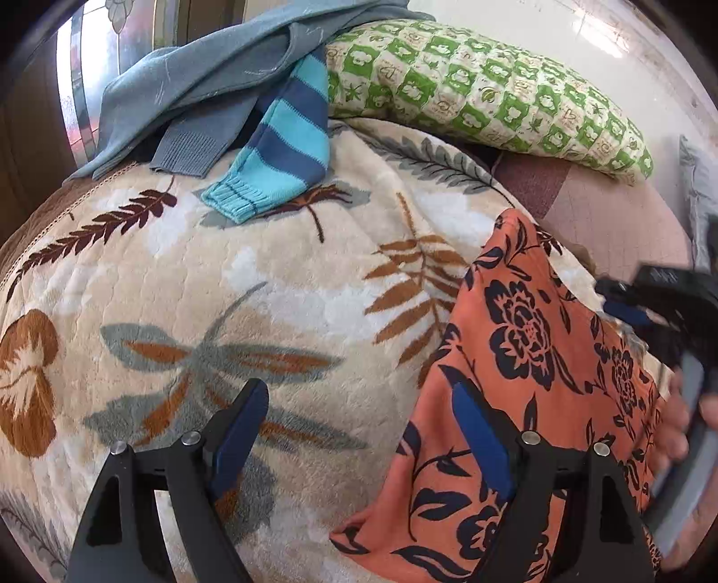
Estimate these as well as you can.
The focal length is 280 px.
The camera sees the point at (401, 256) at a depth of 20 centimetres.
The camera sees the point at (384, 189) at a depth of 23 centimetres.
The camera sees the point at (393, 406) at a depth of 15 centimetres.
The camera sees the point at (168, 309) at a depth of 15 centimetres.
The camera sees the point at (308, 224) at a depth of 20 centimetres.
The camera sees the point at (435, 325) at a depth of 18 centimetres.
